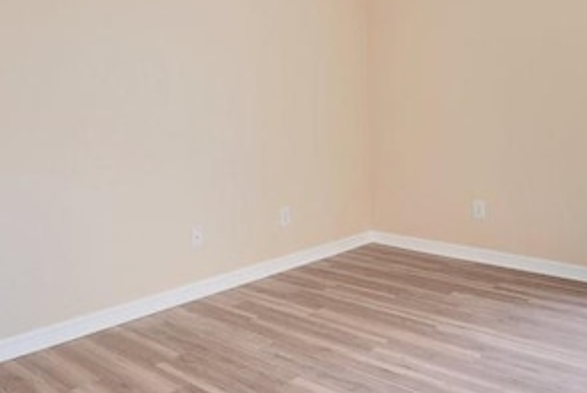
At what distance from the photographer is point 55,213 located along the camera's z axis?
3.13m

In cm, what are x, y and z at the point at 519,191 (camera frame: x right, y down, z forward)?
(156, -3, 384)

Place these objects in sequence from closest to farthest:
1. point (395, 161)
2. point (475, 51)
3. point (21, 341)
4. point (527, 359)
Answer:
point (527, 359)
point (21, 341)
point (475, 51)
point (395, 161)

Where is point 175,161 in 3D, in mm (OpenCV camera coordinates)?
(-665, -227, 3561)

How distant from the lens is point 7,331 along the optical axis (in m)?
3.06

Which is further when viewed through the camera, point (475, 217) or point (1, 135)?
point (475, 217)

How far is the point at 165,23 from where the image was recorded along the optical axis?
11.1ft

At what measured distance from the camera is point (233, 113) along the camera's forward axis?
3.80 m

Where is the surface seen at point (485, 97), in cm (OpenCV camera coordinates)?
(137, -70, 391)

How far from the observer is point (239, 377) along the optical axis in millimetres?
2710

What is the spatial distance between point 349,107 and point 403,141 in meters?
0.51

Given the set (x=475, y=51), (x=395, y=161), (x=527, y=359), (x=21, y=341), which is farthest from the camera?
(x=395, y=161)

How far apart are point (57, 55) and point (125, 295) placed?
133 centimetres

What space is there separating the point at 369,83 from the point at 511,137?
52.9 inches

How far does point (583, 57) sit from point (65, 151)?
3.02 meters

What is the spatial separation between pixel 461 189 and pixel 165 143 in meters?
2.10

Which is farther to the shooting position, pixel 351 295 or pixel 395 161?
pixel 395 161

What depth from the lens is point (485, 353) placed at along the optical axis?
2.72m

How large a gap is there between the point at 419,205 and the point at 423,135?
0.55 metres

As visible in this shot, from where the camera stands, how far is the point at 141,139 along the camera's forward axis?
3.39 meters

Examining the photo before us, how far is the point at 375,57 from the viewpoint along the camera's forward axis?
461cm

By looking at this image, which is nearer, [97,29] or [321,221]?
[97,29]

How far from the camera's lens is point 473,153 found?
4.07 m
